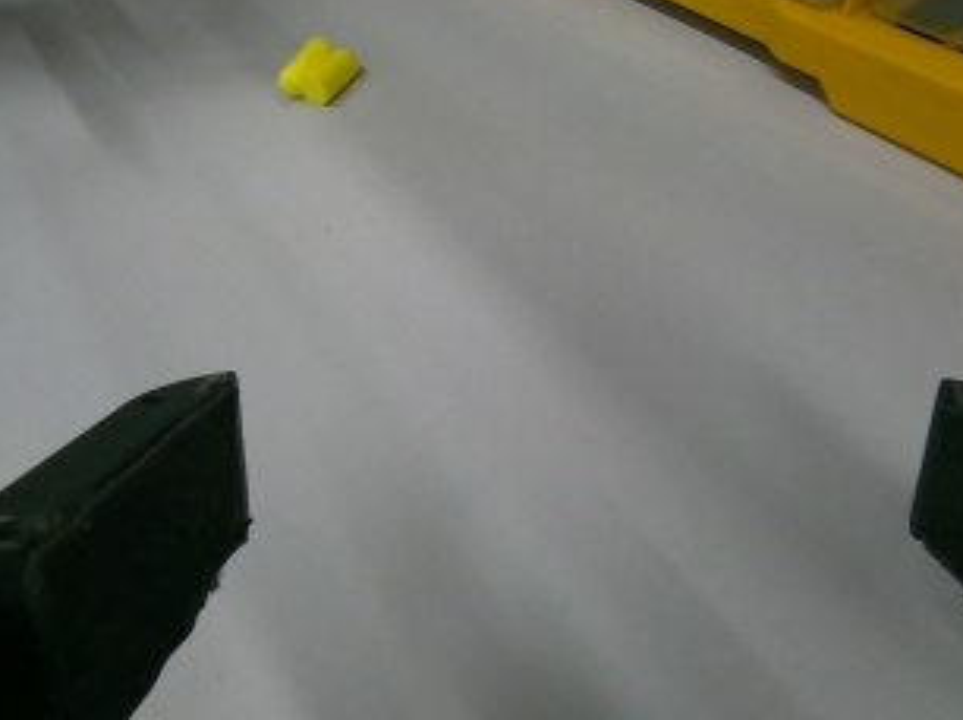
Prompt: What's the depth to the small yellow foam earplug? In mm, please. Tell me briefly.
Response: Depth: 246 mm.

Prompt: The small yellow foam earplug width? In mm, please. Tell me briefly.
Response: I'd put it at 26 mm.

